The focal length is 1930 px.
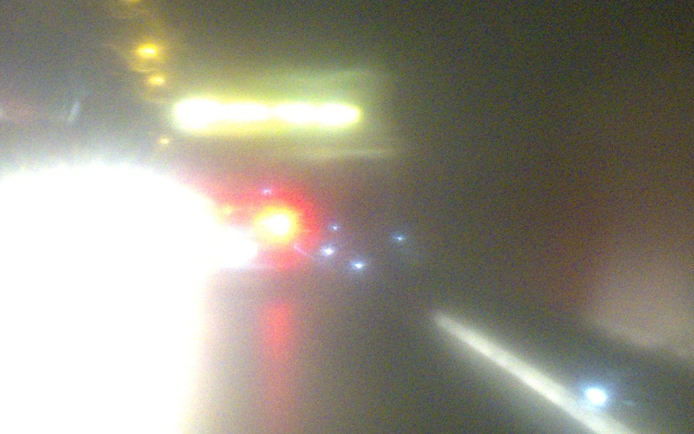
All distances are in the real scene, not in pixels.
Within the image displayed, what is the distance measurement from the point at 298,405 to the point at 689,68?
61.3 m

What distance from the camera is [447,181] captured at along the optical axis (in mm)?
77066

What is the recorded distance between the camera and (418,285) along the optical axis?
253ft

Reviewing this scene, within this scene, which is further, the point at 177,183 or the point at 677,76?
the point at 177,183

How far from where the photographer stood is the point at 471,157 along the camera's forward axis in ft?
252

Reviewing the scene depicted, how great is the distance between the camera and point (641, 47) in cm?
1863

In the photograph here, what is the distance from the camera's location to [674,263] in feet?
56.0

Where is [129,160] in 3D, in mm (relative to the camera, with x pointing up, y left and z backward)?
(2254, 8648, -76508)

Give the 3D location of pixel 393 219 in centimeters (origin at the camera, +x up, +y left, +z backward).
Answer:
(-12, -189, -7716)

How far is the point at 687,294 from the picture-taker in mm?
16633

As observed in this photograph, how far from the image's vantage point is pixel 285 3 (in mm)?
76640

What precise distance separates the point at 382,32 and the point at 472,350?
2329 inches

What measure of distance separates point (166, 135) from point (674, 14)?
60.3 meters

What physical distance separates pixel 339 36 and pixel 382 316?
441 inches

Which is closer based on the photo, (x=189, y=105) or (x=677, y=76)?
(x=677, y=76)

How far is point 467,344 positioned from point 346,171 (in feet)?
191

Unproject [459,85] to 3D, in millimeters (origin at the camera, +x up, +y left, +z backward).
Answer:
(5209, -4483, -76885)

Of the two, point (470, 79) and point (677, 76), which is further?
point (470, 79)

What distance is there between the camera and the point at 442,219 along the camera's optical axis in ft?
253

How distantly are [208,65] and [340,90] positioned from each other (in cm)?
537

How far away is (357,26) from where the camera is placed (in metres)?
76.8
